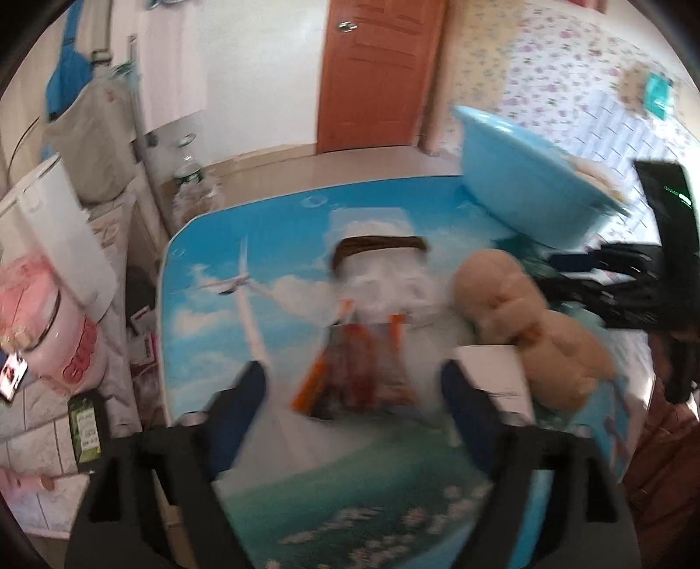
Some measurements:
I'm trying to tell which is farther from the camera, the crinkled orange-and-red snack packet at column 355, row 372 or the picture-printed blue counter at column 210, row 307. the picture-printed blue counter
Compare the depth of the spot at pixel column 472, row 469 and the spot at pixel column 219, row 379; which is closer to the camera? the spot at pixel column 472, row 469
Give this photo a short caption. Gripper above a cluttered, scenery-printed table
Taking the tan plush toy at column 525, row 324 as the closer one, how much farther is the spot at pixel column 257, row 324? 35 mm
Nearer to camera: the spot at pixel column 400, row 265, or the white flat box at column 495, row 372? the white flat box at column 495, row 372
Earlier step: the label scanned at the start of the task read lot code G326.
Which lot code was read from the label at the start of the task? G326
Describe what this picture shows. A gripper's dark jaws reach over a table printed with a sky and wind turbine scene, which holds a crinkled packet, a tan soft-looking item and a big tub, with a reddish-brown door behind.
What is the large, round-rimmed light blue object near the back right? A plastic basin
